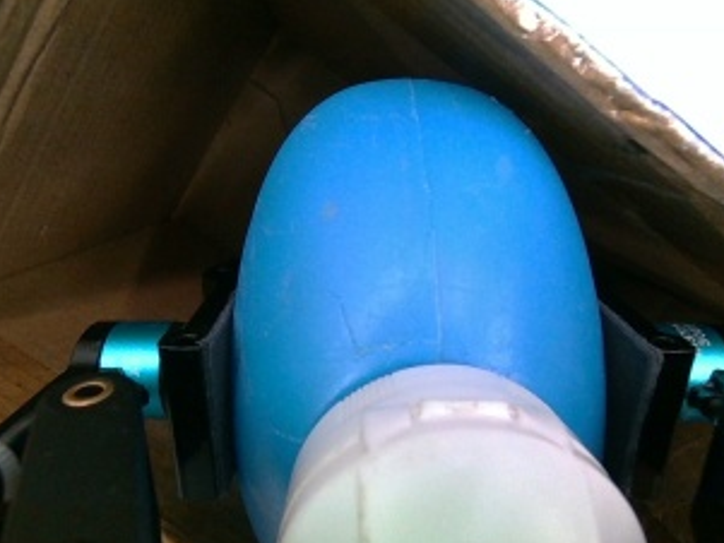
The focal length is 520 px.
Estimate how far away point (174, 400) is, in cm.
8.1
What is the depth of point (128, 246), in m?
0.180
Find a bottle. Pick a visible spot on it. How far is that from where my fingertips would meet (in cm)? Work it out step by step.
Where the fingertips would meet: at (400, 318), depth ≈ 11.4 cm
Bottle: at (422, 356), depth ≈ 7.3 cm
Ahead = object depth − fingertip depth = 7.3 − 11.4 = -4.1 cm
Right of the fingertips ≈ 0.0 cm
Down from the fingertips ≈ 0.3 cm
Distance = √(ahead² + right² + down²) = √((-4.1)² + 0.0² + 0.3²) = 4.1 cm
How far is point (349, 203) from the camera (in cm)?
8.1
